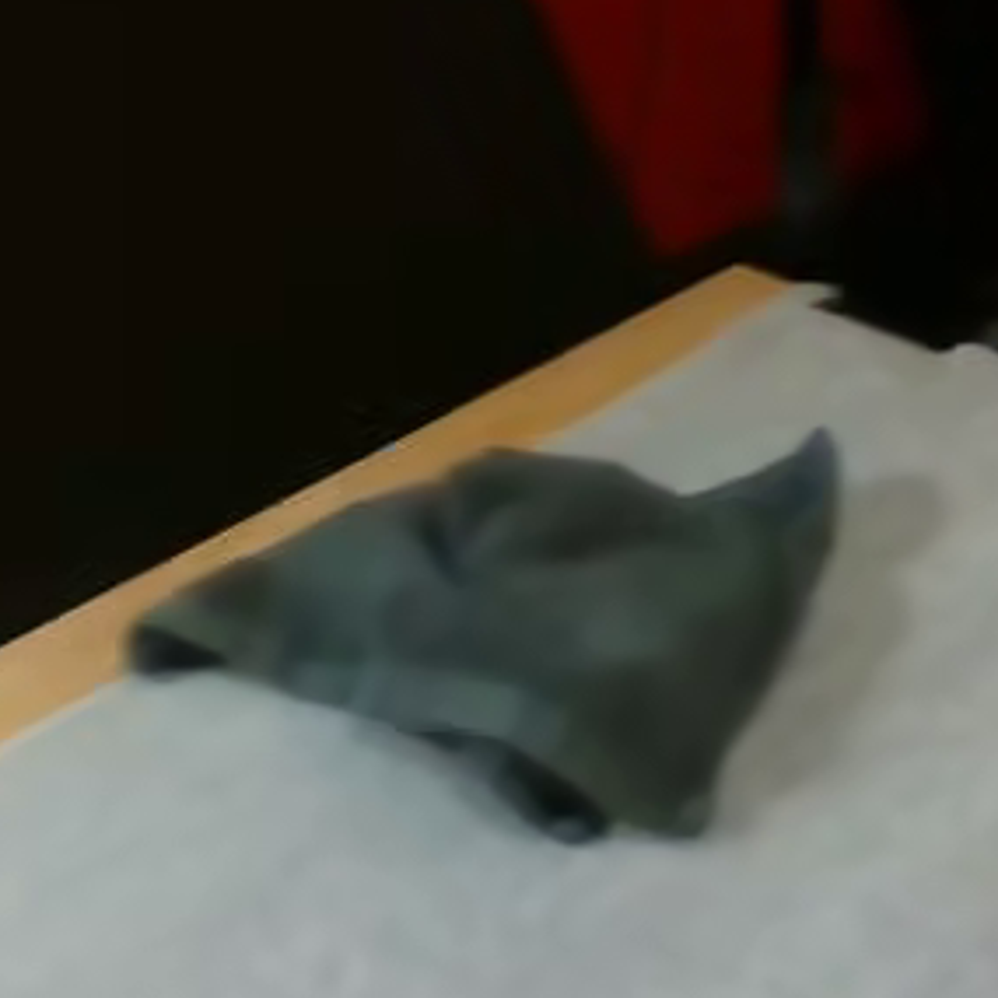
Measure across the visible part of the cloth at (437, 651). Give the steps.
True size: about 20.7 cm
Opposite edges: (138, 668), (792, 633)
Size in the image = sqrt((792 - 138)^2 + (668 - 633)^2) = 655 px
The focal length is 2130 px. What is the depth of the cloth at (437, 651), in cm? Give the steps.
Distance = focal length * true size / size in the image = 2130 * 20.7 / 655 = 67.3 cm
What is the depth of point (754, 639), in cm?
64.2
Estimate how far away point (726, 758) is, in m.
0.627
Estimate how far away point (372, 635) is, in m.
0.670
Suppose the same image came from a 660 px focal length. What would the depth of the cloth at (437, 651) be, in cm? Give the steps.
Distance = focal length * true size / size in the image = 660 * 20.7 / 655 = 20.9 cm
